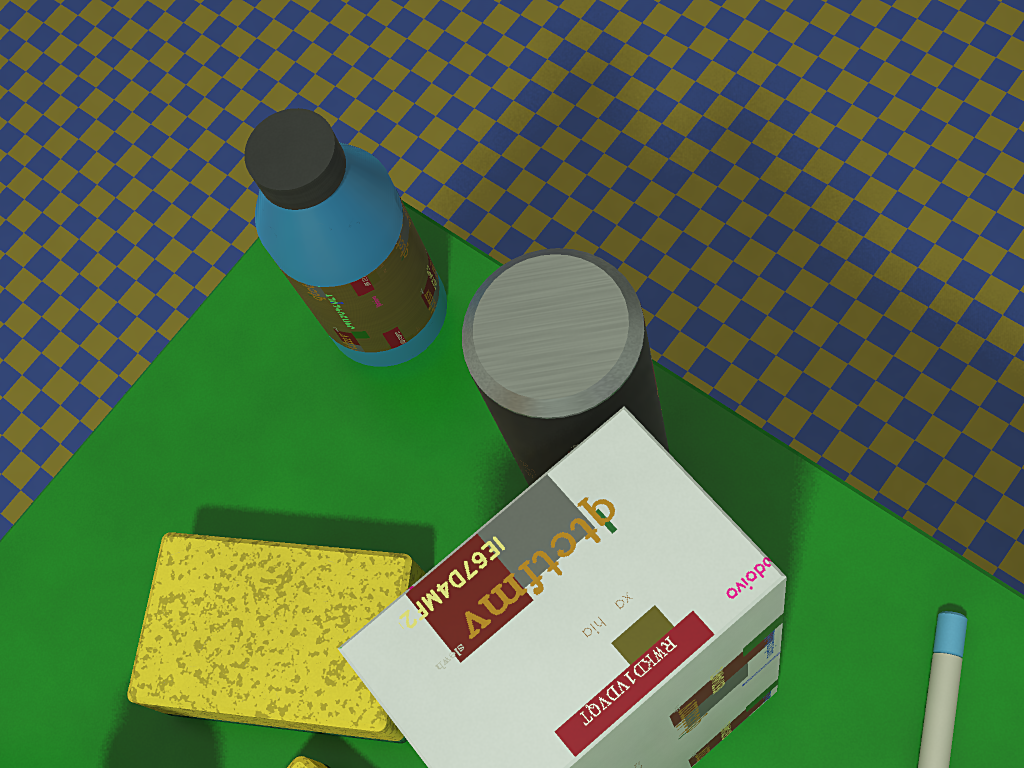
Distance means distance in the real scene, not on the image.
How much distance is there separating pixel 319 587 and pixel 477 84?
128.2 cm

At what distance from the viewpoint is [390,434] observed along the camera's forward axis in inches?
21.04

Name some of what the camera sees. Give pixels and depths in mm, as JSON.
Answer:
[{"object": "can", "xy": [559, 354], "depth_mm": 389}, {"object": "sponge", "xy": [265, 633], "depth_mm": 475}]

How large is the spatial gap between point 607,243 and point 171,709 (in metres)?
1.150

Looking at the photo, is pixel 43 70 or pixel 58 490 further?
pixel 43 70

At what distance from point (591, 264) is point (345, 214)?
0.099 meters

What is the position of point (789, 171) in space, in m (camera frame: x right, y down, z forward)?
(0.316, -0.242, 1.571)

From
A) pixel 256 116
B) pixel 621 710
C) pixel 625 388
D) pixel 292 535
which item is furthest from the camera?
pixel 256 116

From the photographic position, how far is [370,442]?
535mm

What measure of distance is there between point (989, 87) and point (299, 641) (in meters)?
1.327

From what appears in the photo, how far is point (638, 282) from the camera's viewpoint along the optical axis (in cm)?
155.2

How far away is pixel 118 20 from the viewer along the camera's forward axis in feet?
5.943

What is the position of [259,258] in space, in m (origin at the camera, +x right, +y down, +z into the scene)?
(-0.105, -0.052, 0.573)

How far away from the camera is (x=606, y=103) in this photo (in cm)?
164.3

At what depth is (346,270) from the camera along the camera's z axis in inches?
18.43

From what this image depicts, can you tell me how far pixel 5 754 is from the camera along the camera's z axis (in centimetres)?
51.3

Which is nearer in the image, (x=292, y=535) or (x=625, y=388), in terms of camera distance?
(x=625, y=388)

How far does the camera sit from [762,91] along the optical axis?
1614 millimetres
